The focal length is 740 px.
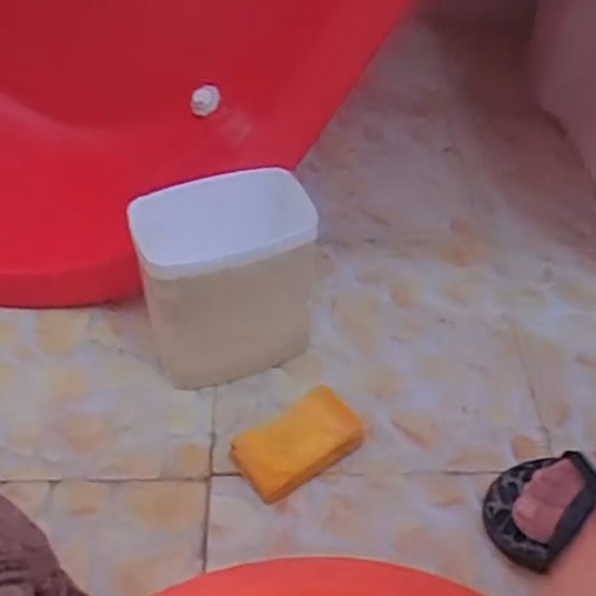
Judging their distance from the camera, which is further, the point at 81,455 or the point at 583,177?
the point at 583,177

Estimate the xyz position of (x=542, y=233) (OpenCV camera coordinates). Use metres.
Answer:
(0.286, -0.075, 0.861)

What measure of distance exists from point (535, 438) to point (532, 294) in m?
0.182

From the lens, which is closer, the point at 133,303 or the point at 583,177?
the point at 133,303

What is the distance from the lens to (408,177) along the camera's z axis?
3.012 ft

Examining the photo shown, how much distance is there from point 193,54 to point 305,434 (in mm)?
424

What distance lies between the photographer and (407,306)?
2.473 ft

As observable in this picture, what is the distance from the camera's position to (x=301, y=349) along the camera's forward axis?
69.7 centimetres

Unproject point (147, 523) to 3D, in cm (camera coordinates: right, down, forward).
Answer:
(-12.1, 18.0, 59.7)

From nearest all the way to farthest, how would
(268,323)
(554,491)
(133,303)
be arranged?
(554,491)
(268,323)
(133,303)

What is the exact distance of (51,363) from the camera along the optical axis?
27.37 inches

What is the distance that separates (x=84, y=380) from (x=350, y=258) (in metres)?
0.302

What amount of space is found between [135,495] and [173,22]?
1.506 feet

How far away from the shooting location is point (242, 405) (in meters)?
0.671

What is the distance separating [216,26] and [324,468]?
427 mm

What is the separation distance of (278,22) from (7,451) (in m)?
0.456

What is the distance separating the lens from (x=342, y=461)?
25.19 inches

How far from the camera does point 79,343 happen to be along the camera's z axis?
2.360 feet

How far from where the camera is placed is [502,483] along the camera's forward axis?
24.37 inches

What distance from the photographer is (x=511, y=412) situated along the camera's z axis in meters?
0.665

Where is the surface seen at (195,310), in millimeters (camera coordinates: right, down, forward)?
(-84, 10, 611)

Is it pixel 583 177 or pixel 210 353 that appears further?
pixel 583 177

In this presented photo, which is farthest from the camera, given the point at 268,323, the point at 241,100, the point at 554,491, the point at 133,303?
the point at 241,100
